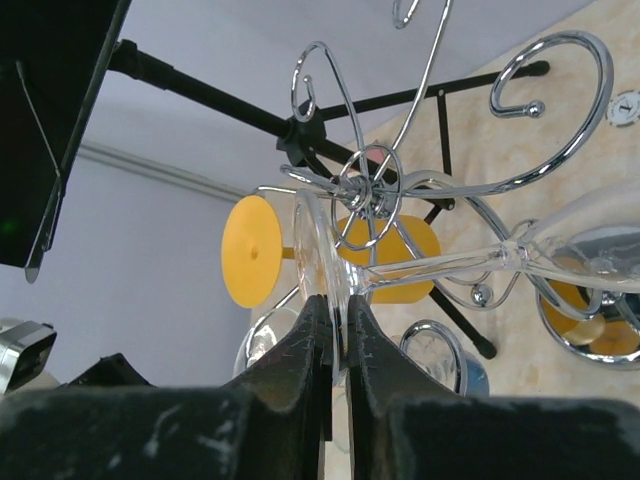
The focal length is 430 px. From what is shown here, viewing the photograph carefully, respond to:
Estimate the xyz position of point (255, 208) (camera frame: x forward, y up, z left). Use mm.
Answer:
(292, 21, 42)

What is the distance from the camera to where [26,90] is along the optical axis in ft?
1.022

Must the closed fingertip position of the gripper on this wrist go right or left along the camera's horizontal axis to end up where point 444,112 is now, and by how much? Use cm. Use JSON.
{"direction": "right", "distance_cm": 13.5}

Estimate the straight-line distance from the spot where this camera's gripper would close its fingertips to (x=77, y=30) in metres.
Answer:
0.275

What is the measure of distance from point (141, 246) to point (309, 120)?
2.213 feet

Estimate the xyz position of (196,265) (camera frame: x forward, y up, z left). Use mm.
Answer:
(1024, -59, 284)

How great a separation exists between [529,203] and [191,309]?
759 millimetres

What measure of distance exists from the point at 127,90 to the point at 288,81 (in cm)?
28.2

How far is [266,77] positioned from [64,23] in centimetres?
41.8

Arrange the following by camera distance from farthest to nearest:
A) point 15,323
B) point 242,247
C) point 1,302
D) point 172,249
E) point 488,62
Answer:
point 172,249 → point 1,302 → point 488,62 → point 15,323 → point 242,247

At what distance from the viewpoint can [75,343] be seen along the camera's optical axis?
0.854 meters

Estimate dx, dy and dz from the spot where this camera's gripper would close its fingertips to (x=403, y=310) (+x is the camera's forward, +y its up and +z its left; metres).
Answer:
(0.472, -0.081, -0.115)

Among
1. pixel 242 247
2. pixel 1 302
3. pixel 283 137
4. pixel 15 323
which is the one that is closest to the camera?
pixel 242 247

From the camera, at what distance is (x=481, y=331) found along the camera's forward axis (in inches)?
19.98

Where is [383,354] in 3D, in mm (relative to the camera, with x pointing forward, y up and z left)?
(91, -24, -14)

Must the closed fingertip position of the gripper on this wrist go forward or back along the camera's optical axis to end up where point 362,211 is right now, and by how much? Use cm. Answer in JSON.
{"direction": "forward", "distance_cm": 8.5}

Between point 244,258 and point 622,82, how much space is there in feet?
1.432

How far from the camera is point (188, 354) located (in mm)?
969

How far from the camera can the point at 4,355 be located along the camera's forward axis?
0.318 meters

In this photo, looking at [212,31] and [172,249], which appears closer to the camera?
[212,31]

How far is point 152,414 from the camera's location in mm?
34

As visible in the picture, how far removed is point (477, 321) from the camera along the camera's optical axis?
1.692ft

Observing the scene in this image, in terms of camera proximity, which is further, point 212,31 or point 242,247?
point 212,31

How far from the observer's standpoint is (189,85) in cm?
37.7

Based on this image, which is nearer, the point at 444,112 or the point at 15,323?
the point at 15,323

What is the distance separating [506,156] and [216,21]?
0.424m

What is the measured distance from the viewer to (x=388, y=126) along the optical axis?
2.455ft
